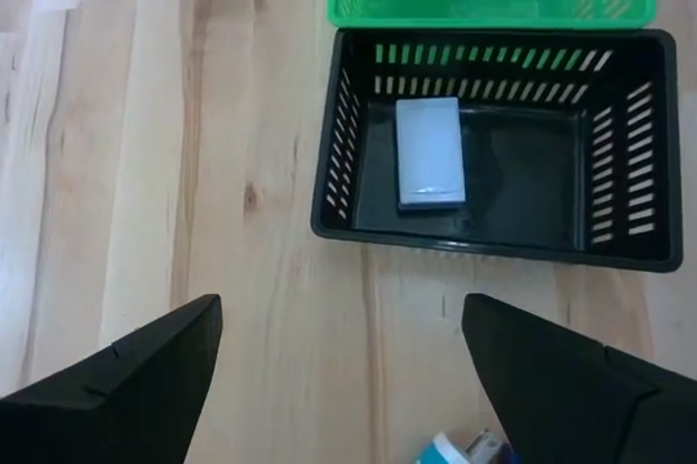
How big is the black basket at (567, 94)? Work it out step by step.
Real size ≈ 15.7 cm
Opposite edges: (321, 149), (678, 151)
Apparent size = √((678 − 321)² + (151 − 149)²) = 357 px
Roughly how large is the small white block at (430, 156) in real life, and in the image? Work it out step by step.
Real size ≈ 6.4 cm
Opposite edges: (428, 98), (432, 208)
Apparent size = √((432 − 428)² + (208 − 98)²) = 110 px
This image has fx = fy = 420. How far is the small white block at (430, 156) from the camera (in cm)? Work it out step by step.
Depth = focal length × real size ÷ apparent size = 420 × 6.4 ÷ 110 = 24.4 cm
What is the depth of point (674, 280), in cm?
21.7
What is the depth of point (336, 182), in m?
0.217
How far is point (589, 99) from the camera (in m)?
0.229
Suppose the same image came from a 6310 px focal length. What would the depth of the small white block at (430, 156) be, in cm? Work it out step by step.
Depth = focal length × real size ÷ apparent size = 6310 × 6.4 ÷ 110 = 367.1 cm
